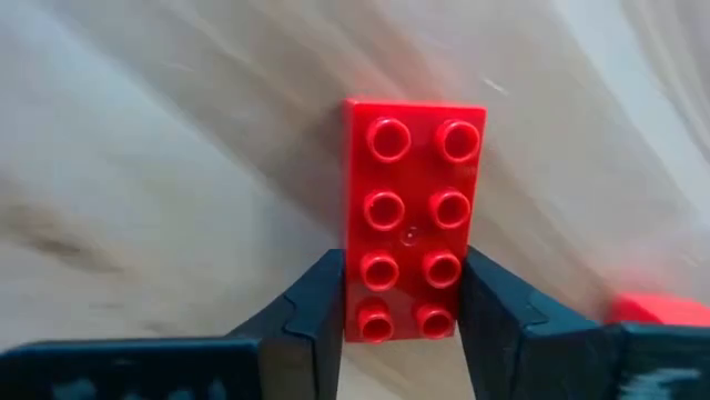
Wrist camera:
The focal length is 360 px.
From the viewpoint of this photo, the spot at pixel <61, 200> is 10 cm away.
The red eight-stud brick at pixel <413, 217> sits 8 cm from the camera.
The distance from the spot at pixel <516, 71> to the red eight-stud brick at pixel <413, 217> is 6 cm.
The spot at pixel <204, 75> has a depth from the camera of 9 cm.
A string stretched from the spot at pixel <437, 325> to the spot at pixel <325, 278> would measure 3 cm.
Seen from the camera, the spot at pixel <325, 278> lies at a depth of 8 cm.
Looking through the camera, the spot at pixel <501, 299> is about 7 cm away.
